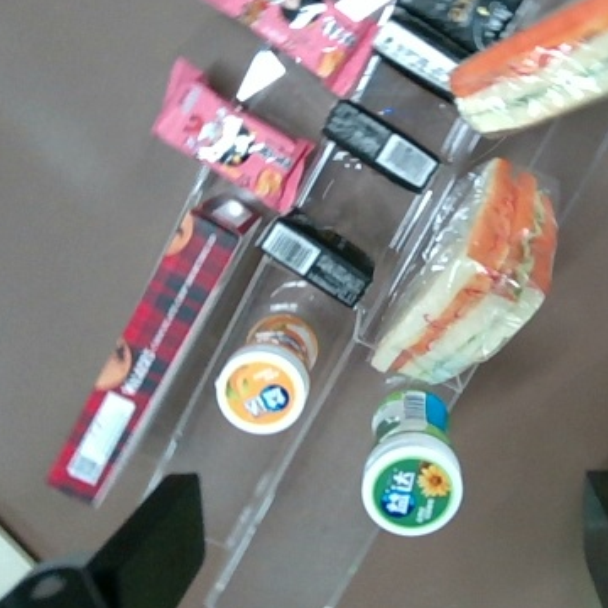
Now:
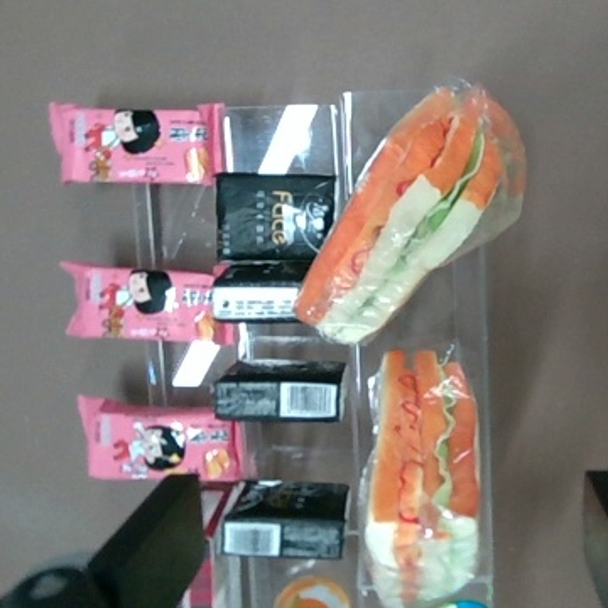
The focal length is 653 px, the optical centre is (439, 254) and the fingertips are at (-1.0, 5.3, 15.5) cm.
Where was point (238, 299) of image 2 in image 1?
[401, 43]
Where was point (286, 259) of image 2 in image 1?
[448, 37]
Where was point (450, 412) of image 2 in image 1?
[538, 224]
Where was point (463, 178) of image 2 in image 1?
out of view
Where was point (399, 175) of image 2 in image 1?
out of view
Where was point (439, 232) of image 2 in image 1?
out of view
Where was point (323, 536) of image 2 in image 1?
[350, 280]
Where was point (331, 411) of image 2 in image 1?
[420, 181]
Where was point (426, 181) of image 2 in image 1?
out of view
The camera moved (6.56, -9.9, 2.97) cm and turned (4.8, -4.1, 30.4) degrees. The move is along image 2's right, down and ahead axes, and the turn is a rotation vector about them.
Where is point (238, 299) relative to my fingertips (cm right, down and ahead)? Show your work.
Same point in image 1: (401, 43)
Lens distortion: small
Without the rotation = (401, 43) rotated by (-4.8, 4.1, -30.4) degrees = (361, 135)
Shift in y = 135 − 299 = -164 px
Pixels from centre = 135 − 254 = -119 px
Depth = (focal length × move down − pixels from centre × move ahead) / shift = (653 × (-9.9) − (-119) × 2.97) / (-164) = (-6464.7 − (-353.43)) / (-164) = -6111.27 / (-164) = 37.3 cm
Right of the camera = (x − centre x) × depth / focal length = (238 − 439) × 37.3 / 653 = -11.5 cm
Down from the camera = (y − centre y) × depth / focal length = (299 − 254) × 37.3 / 653 = 2.6 cm
Offset = (right, down, depth) − fingertips = (-11.5, 2.6, 37.3) − (-1.0, 5.3, 15.5) = (-10.5, -2.7, 21.8) cm
If I closed now, would that point be between the fingertips? no
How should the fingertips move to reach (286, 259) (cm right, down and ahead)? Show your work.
Same point in image 1: (448, 37)
Lens distortion: small
Without the rotation = (448, 37) rotated by (-4.8, 4.1, -30.4) degrees = (398, 107)
Shift in y = 107 − 259 = -152 px
Pixels from centre = 107 − 254 = -147 px
Depth = (focal length × move down − pixels from centre × move ahead) / shift = (653 × (-9.9) − (-147) × 2.97) / (-152) = (-6464.7 − (-436.59)) / (-152) = -6028.11 / (-152) = 39.7 cm
Right of the camera = (x − centre x) × depth / focal length = (286 − 439) × 39.7 / 653 = -9.3 cm
Down from the camera = (y − centre y) × depth / focal length = (259 − 254) × 39.7 / 653 = 0.3 cm
Offset = (right, down, depth) − fingertips = (-9.3, 0.3, 39.7) − (-1.0, 5.3, 15.5) = (-8.3, -5.0, 24.2) cm
If I closed now, would that point be between the fingertips? no
